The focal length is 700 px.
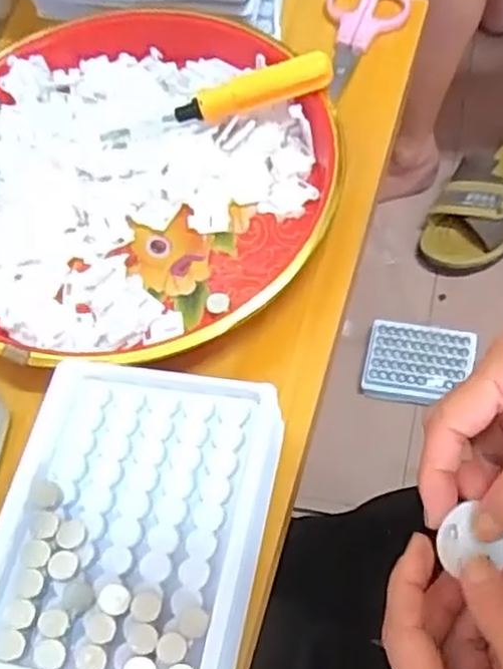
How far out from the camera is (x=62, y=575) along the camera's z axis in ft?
0.872

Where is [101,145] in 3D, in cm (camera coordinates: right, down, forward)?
(-7.6, -9.5, 41.5)

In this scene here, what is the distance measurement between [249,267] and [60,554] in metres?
0.171

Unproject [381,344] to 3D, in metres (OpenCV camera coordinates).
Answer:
(0.163, 0.017, 0.870)

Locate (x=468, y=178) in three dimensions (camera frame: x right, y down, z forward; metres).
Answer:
(0.290, -0.199, 0.952)

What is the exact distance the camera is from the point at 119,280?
368 mm

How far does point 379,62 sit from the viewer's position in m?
0.443

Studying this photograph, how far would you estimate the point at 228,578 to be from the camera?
264 millimetres

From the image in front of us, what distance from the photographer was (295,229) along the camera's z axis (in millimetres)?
381

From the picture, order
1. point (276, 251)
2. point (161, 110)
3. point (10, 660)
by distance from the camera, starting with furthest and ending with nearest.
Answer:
point (161, 110) → point (276, 251) → point (10, 660)

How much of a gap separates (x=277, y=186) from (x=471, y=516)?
208 millimetres

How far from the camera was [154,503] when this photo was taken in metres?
0.283

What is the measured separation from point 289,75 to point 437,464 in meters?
0.220

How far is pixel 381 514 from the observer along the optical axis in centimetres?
52.0

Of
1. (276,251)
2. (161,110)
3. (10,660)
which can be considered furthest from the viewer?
(161,110)

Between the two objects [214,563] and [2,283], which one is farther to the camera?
[2,283]

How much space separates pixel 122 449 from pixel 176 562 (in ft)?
0.182

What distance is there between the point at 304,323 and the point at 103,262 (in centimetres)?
10.7

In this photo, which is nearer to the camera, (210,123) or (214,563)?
(214,563)

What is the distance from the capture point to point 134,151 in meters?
0.408

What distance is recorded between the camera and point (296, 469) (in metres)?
0.316

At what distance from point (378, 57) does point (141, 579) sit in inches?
13.05
